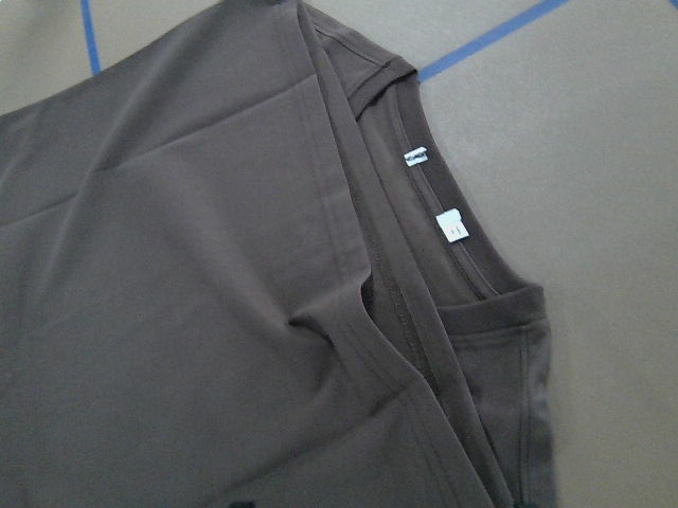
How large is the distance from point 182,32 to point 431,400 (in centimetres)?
37.9

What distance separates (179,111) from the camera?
0.404 m

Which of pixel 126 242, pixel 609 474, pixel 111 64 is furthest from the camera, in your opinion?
pixel 111 64

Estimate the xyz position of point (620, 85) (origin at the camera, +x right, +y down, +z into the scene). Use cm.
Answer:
(16.4, -9.8, 28.5)

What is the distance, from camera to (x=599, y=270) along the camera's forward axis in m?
0.257

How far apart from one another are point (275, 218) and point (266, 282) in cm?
4.5

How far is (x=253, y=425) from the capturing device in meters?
0.290

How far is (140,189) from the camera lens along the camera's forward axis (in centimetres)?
38.6

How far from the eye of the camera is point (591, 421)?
9.26 inches

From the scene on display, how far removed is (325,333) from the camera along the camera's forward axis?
0.290 m

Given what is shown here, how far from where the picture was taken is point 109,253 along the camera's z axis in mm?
374

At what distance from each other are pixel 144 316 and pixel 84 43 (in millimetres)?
310

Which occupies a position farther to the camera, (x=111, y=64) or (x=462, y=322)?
(x=111, y=64)

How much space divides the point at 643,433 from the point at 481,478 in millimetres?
78

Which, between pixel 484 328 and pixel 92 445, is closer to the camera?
pixel 484 328

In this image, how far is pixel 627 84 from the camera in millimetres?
283

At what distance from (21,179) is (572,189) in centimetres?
45.5

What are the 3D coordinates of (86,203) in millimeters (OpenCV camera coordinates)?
(-208, -40, 402)

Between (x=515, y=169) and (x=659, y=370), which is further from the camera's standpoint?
(x=515, y=169)

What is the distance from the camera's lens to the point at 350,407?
274mm

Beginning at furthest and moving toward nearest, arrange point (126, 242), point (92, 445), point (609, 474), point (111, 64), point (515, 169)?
point (111, 64) > point (126, 242) > point (92, 445) > point (515, 169) > point (609, 474)

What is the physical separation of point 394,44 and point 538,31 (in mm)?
96

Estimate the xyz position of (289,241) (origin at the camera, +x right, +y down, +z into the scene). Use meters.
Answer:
(-0.033, -0.007, 0.324)
